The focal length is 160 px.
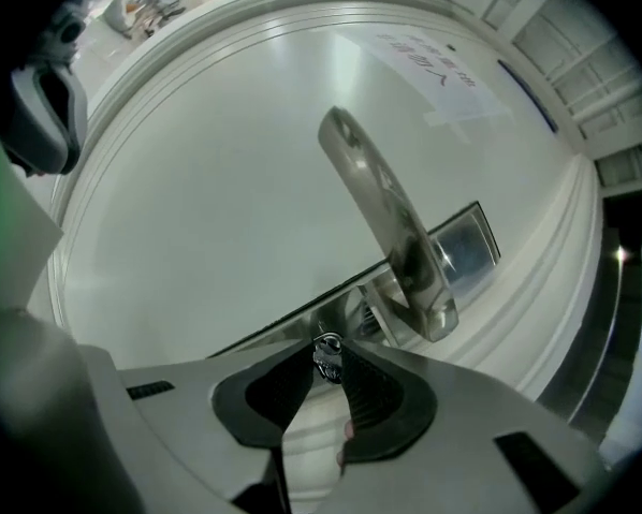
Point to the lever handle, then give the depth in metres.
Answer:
(394, 229), 0.068 metres

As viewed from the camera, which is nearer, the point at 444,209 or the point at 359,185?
the point at 359,185

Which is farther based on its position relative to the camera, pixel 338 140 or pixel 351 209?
pixel 351 209

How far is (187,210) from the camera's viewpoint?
5.69 inches

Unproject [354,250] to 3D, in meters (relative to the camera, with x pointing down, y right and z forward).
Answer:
(-0.005, 0.028, 0.134)

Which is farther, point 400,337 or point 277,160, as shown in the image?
point 277,160

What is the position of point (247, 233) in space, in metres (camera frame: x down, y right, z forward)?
(-0.021, -0.067, 0.140)

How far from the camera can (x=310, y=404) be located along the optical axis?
118mm

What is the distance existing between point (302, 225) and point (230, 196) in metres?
0.079

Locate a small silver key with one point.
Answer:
[327, 357]

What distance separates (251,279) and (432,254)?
0.136 meters

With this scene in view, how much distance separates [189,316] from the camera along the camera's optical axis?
14.1 centimetres

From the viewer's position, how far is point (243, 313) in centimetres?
13.8

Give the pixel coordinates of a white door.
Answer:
(230, 201)

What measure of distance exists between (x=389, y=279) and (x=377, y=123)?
0.511 feet

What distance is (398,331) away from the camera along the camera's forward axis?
115 mm

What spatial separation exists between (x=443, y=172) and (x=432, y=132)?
5.1 cm

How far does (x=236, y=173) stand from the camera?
142 mm

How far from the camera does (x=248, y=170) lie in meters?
0.141

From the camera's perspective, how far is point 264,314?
137 millimetres
